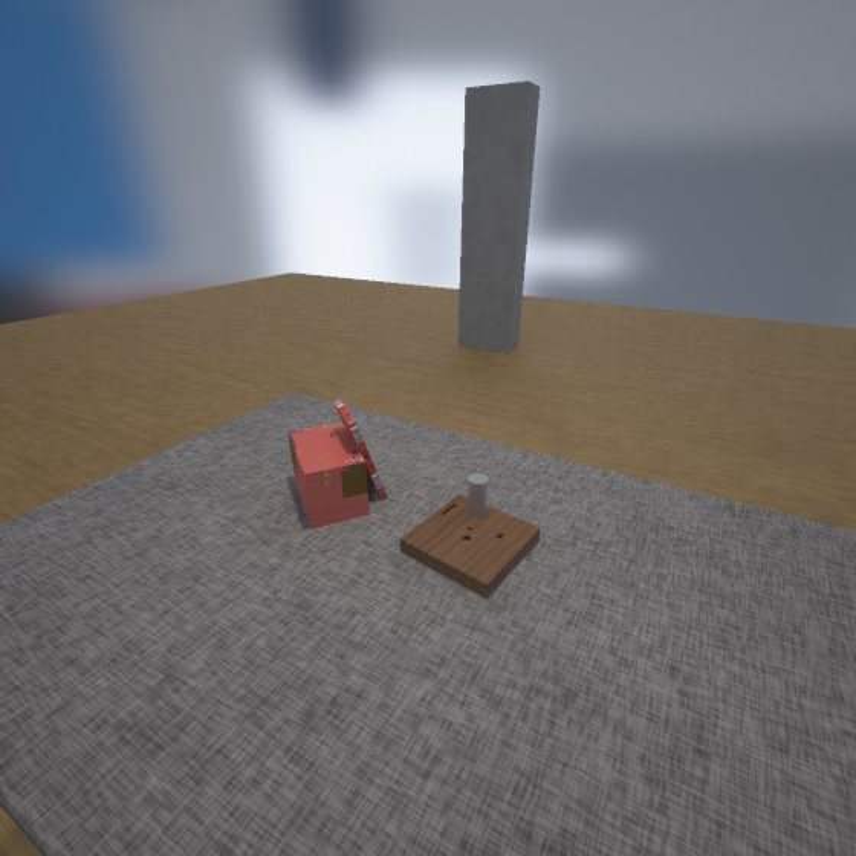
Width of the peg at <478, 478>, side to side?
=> 19 mm.
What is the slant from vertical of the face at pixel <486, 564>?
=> 90 degrees.
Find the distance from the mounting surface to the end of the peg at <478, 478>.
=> 38 mm.
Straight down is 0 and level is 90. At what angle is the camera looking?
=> 64 degrees.
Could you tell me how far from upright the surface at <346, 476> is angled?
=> 0 degrees.
